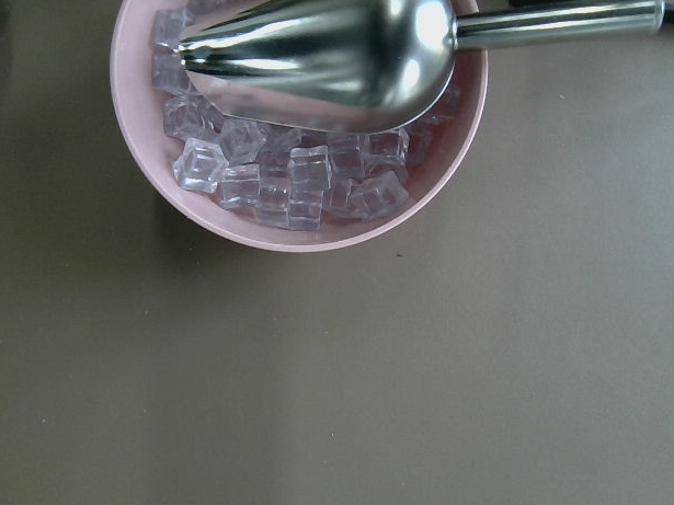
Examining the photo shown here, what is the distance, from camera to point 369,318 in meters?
0.354

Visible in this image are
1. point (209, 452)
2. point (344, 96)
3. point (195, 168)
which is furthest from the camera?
point (209, 452)

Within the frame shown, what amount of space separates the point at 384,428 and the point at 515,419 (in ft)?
0.299

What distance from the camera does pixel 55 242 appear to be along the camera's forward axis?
356 mm

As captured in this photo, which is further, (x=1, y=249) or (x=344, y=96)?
(x=1, y=249)

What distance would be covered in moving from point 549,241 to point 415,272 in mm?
97

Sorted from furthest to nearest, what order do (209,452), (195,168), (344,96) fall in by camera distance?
1. (209,452)
2. (195,168)
3. (344,96)

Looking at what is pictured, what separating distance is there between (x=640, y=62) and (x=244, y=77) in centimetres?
28.9

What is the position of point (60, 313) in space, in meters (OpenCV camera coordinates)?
(-0.192, 0.043, 0.353)

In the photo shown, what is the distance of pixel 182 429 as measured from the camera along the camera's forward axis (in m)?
0.351

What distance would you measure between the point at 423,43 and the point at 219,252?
196mm

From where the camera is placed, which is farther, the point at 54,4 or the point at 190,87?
the point at 54,4

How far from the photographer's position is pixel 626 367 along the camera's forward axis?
35.3 centimetres

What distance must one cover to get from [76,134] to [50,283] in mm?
107

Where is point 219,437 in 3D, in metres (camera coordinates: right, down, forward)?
(-0.081, 0.128, 0.350)

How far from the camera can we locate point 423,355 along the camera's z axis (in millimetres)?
353

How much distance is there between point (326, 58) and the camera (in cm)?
24.9

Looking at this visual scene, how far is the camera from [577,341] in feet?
1.161

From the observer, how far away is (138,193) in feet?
1.173

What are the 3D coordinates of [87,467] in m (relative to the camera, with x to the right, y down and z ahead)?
(-0.172, 0.148, 0.349)

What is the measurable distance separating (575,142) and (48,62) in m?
0.381

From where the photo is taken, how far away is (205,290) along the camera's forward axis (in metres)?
0.355
